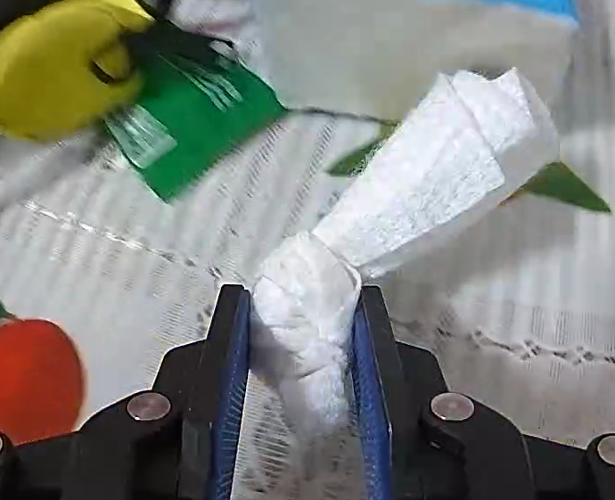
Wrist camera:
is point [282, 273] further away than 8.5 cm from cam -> Yes.
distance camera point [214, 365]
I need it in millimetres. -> Around 92 mm.
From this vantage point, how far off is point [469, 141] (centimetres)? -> Around 11 cm.
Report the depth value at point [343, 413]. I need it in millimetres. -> Around 100 mm.
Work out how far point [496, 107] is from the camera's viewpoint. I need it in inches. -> Around 4 in.
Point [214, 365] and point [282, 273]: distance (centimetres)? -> Around 3 cm.
